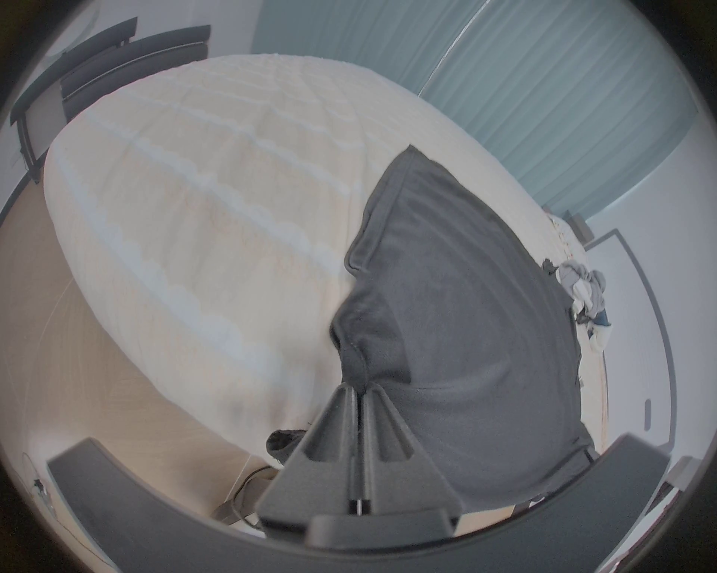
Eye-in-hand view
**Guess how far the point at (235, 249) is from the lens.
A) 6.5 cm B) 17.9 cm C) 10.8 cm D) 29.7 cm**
C)

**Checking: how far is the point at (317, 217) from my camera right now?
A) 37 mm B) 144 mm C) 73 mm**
B)

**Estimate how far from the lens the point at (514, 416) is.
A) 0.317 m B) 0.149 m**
B)

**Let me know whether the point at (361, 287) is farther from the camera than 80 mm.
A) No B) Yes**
B)

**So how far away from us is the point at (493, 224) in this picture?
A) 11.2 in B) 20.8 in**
A)

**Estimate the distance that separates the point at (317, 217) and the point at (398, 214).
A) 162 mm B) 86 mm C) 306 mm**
B)

